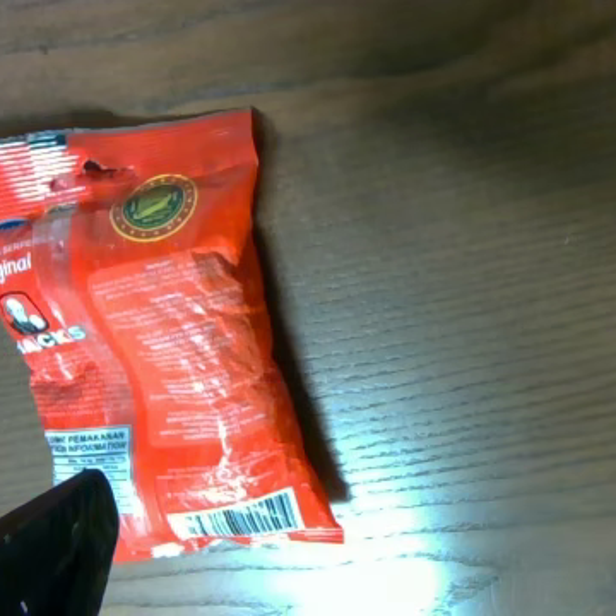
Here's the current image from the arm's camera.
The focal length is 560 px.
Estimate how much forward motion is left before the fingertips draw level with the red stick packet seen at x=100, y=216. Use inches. Roughly 4.1 in ahead of the tips.
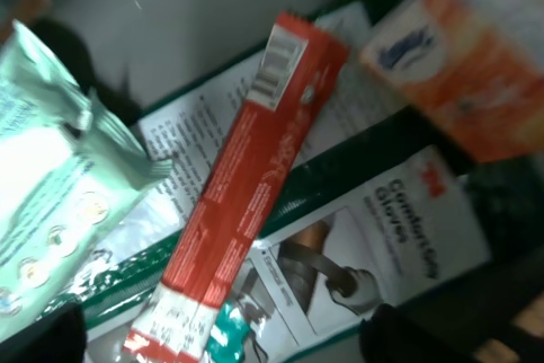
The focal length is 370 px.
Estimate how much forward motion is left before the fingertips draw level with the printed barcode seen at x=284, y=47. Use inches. Roughly 3.4 in ahead of the tips.
